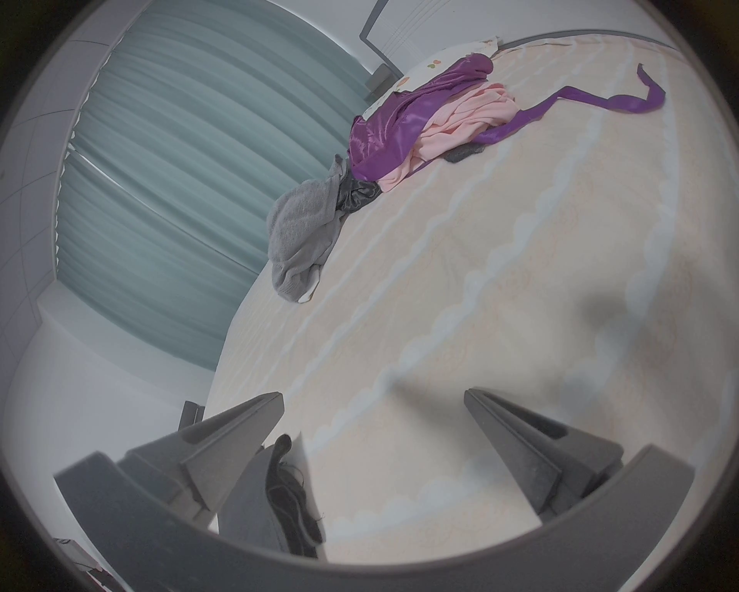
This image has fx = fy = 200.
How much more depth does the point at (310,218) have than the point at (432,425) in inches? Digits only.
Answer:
9.2
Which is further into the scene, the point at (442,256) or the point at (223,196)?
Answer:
point at (223,196)
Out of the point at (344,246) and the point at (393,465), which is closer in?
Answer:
point at (393,465)
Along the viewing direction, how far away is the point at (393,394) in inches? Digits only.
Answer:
4.8
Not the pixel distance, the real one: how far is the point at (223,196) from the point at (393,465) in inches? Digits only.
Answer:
65.6
